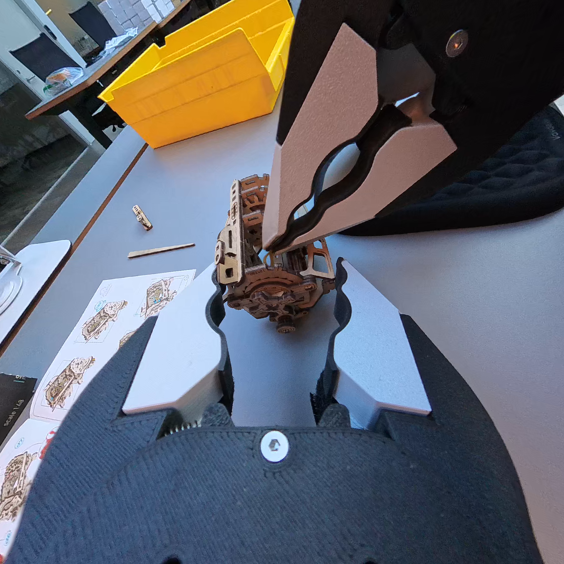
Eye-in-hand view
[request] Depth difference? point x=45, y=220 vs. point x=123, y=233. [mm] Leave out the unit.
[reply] 2431
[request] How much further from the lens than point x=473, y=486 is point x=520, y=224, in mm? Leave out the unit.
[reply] 113
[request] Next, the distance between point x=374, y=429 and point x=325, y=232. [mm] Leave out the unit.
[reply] 92
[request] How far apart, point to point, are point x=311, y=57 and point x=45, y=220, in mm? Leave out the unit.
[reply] 3931
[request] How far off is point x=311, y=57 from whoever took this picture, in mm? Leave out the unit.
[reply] 79
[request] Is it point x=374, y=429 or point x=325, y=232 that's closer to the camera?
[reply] point x=374, y=429
